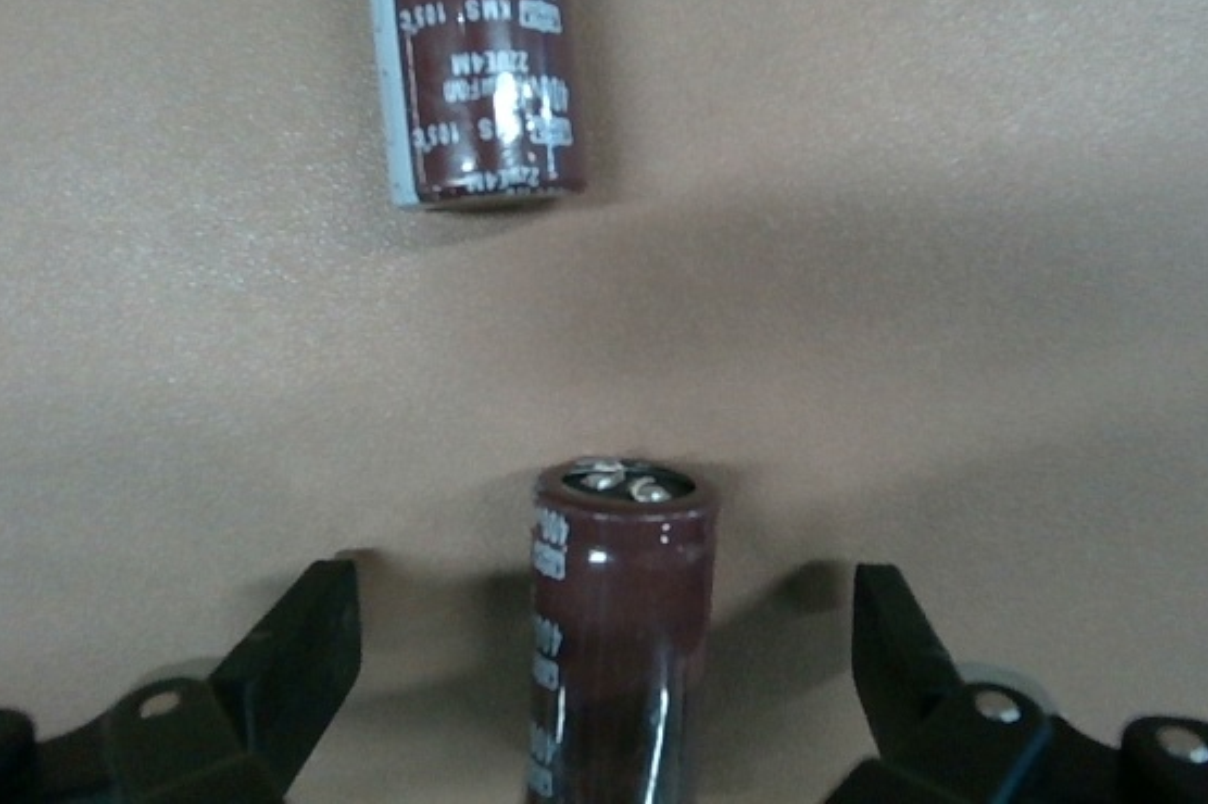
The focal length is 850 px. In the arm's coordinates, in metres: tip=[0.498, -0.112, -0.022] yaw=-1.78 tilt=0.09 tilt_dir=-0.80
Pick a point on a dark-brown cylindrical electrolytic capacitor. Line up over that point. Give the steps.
Dark-brown cylindrical electrolytic capacitor: pixel (613, 676)
Going straight down, the gripper lands at: (605, 610)
Error right in the image: about 0.003 m
Error up in the image: about 0.007 m, ignoring height (the point only appears below the landing spot because of the viewpoint)
Image right, in the arm's axes = (cos(yaw), sin(yaw)) = (cos(-1.78), sin(-1.78)) = (-0.208, -0.978)
Image up, in the arm's axes = (-sin(yaw), cos(yaw)) = (0.978, -0.208)
Move = error right * image right + error up * image up = 0.003 * (-0.208, -0.978) + 0.007 * (0.978, -0.208) = (0.006, -0.004) m
New position = tip + move = (0.498, -0.112) + (0.006, -0.004) = (0.504, -0.116) m
Length of the move = sqrt(0.006^2 + (-0.004)^2) = 0.007 m
Already lined up (within 0.02 m)? 0.007 < 0.02, so yes
